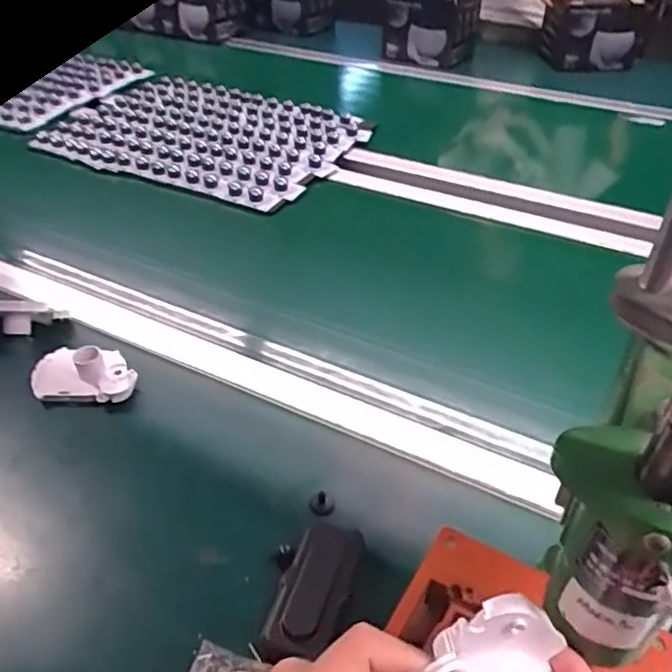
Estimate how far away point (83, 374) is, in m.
0.59
